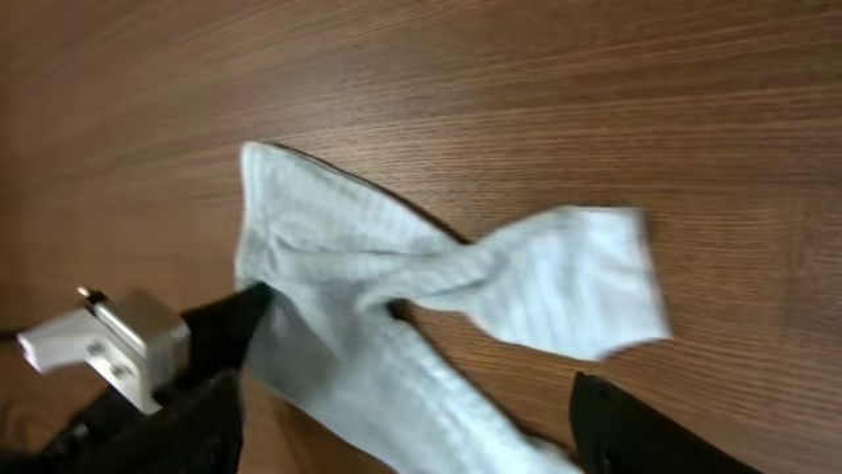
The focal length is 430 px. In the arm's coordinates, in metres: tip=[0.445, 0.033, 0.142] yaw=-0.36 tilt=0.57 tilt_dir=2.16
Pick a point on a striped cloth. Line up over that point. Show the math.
Striped cloth: at (550, 283)
Going straight down, the gripper lands at: (549, 274)
Offset right in the image ≈ 0.001 m
Offset up in the image ≈ -0.005 m
Image right, in the arm's axes = (cos(yaw), sin(yaw)) = (cos(-0.36), sin(-0.36)) = (0.936, -0.352)
Image up, in the arm's axes = (-sin(yaw), cos(yaw)) = (0.352, 0.936)
Move = offset right * image right + offset up * image up = 0.001 * (0.936, -0.352) + (-0.005) * (0.352, 0.936) = (-0.001, -0.005) m
New position = tip + move = (0.445, 0.033) + (-0.001, -0.005) = (0.444, 0.028) m
Length of the move = sqrt((-0.001)^2 + (-0.005)^2) = 0.005 m
Lined up before the move (within 0.02 m)? 0.005 < 0.02, so yes
